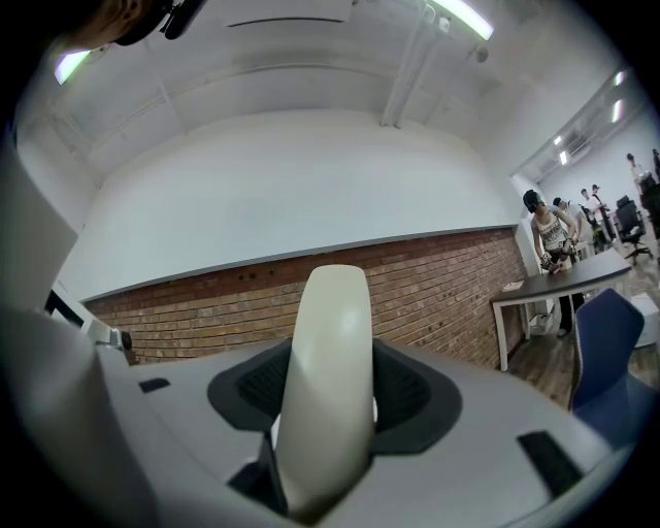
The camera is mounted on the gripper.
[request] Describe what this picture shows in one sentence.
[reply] A wide-angle view from a gripper shows a long cream object between its black fingers, with a white and brick wall ahead and people, a table and chairs off to the right.
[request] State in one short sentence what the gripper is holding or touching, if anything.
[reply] The gripper is holding a smooth, elongated cream object that looks like a telephone handset.
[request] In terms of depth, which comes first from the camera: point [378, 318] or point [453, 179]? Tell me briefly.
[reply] Point [378, 318], it seems.
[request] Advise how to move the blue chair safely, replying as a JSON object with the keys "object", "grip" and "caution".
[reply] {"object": "blue chair", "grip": "hold it firmly by the backrest", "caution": "keep it clear of the nearby table and people"}
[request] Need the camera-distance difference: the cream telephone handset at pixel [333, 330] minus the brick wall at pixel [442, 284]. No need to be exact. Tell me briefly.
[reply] Approximately -95 centimeters.
